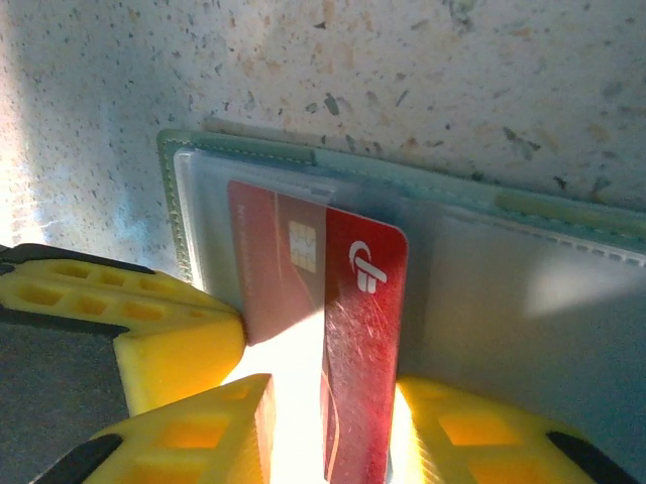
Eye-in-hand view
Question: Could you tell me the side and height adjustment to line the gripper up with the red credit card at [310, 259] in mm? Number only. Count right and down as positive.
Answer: -5, -29

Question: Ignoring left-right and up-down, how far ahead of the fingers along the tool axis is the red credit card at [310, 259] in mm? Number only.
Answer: 13

